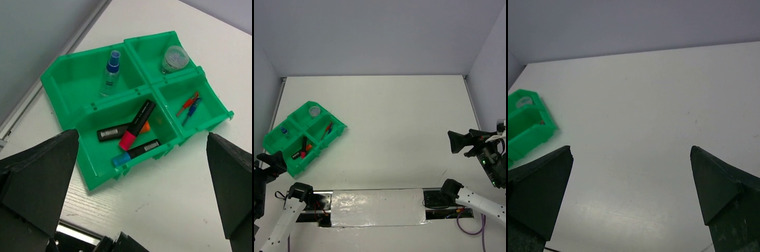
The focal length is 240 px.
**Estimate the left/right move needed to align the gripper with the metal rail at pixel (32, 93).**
Left by 0.240 metres.

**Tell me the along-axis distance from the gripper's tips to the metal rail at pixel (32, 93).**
0.251 metres.

